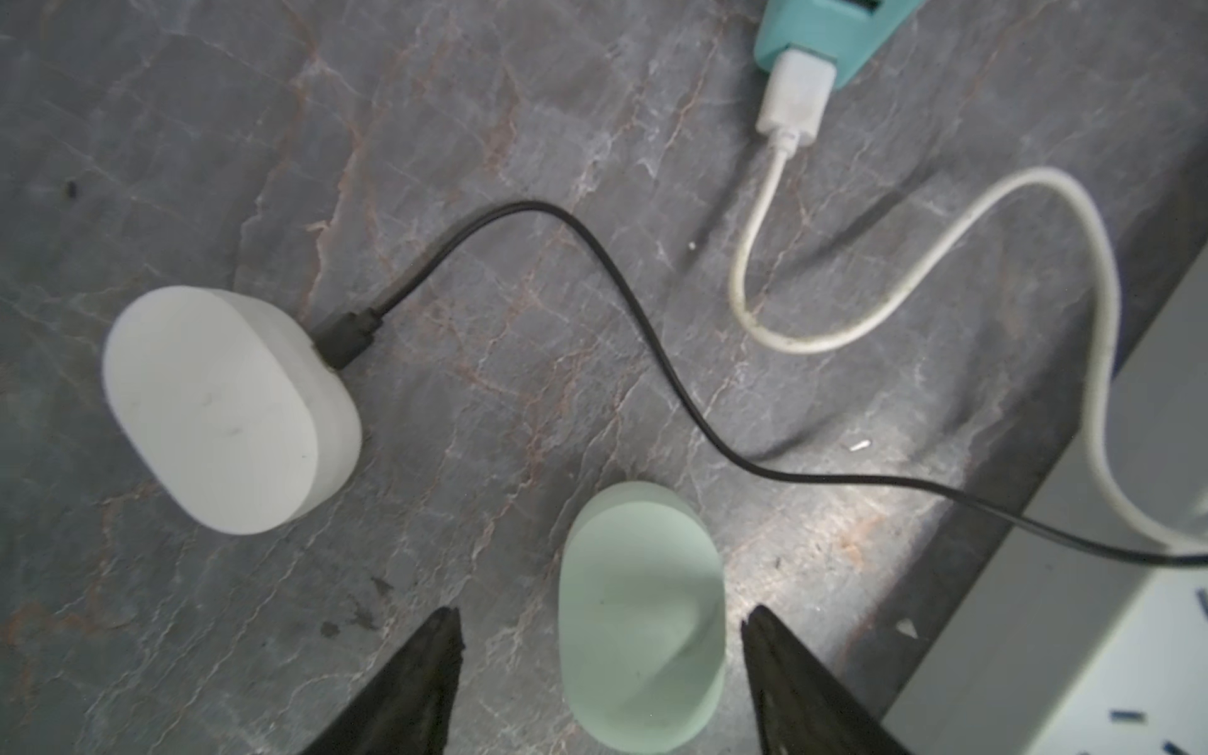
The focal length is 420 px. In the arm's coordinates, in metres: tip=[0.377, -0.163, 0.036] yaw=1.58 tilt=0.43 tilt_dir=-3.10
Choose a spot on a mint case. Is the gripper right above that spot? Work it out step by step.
Mint case: pixel (643, 659)
Going straight down, the gripper lands at: (600, 610)
Gap right in the image ≈ 0.011 m
Gap up in the image ≈ -0.010 m
Image right, in the arm's axes = (cos(yaw), sin(yaw)) = (cos(1.58), sin(1.58)) = (-0.009, 1.000)
Image up, in the arm's axes = (-sin(yaw), cos(yaw)) = (-1.000, -0.009)
Move = gap right × image right + gap up × image up = 0.011 × (-0.009, 1.000) + (-0.010) × (-1.000, -0.009) = (0.010, 0.011) m
Target = tip + move = (0.377, -0.163) + (0.010, 0.011) = (0.387, -0.152) m
Length of the move = √(0.010² + 0.011²) = 0.015 m
Lined up (within 0.02 m)? 0.015 < 0.02, so yes
